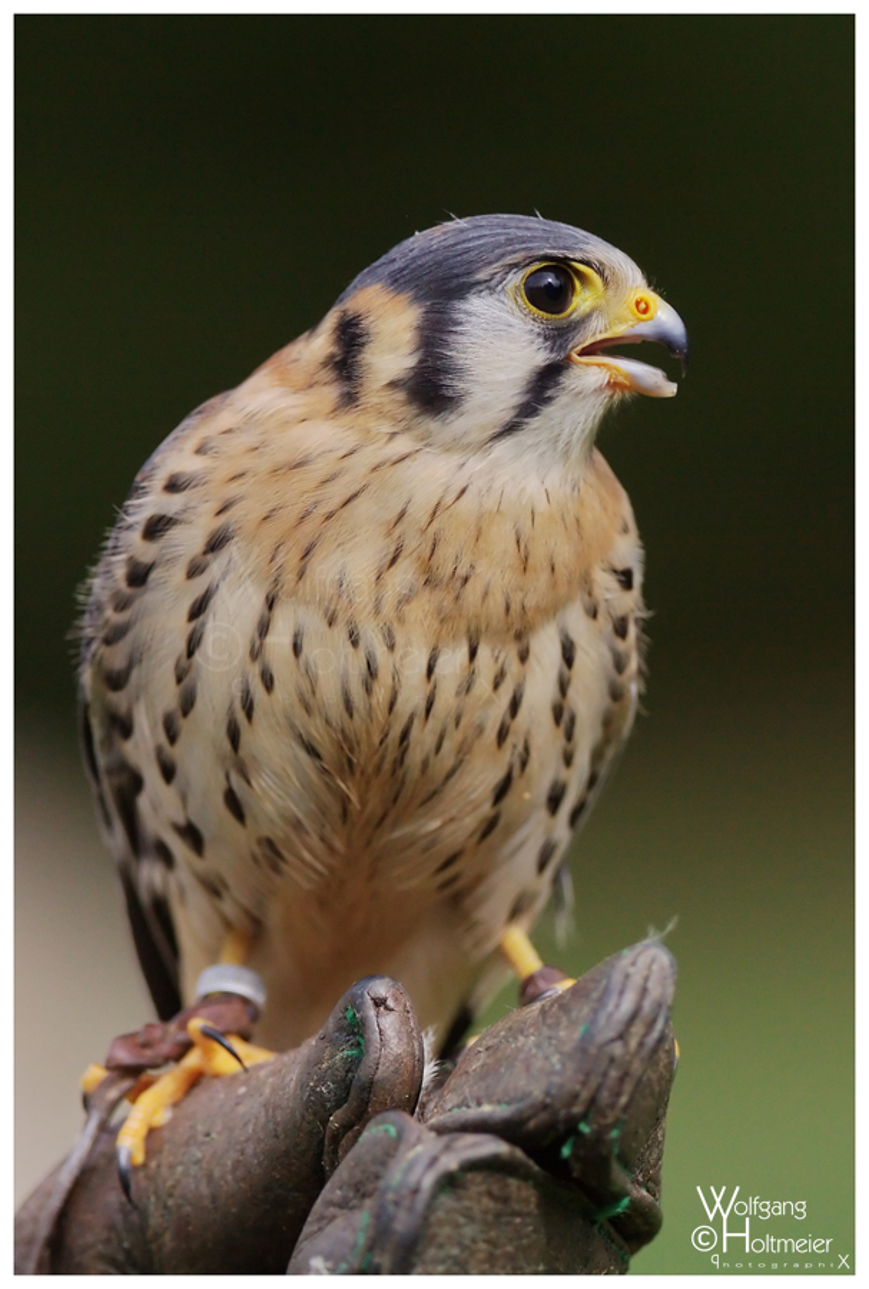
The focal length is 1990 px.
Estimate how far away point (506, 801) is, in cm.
34.8
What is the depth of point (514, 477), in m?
0.322
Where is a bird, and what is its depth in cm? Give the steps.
Position in the image: (378, 633)
Edges: (258, 1034), (533, 221)
Apparent size = sqrt((533 - 258)**2 + (1034 - 221)**2) = 858 px
Physical size ~ 14.5 cm
Depth = focal length * physical size / apparent size = 1990 * 14.5 / 858 = 33.6 cm
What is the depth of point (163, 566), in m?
0.344
